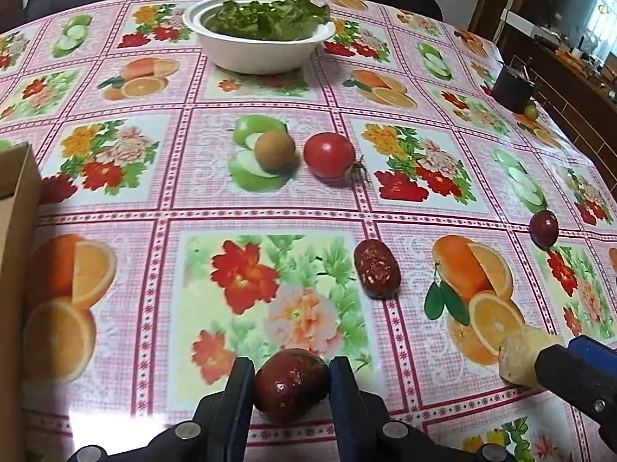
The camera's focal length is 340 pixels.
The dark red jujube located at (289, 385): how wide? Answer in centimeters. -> 2.8 cm
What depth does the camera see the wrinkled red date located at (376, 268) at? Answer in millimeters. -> 161 mm
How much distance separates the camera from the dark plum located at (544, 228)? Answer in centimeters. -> 19.9 cm
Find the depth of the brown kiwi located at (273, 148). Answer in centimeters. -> 19.7 cm
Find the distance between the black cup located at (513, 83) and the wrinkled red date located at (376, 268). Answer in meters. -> 0.409 m
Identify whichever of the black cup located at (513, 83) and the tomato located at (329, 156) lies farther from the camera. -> The black cup
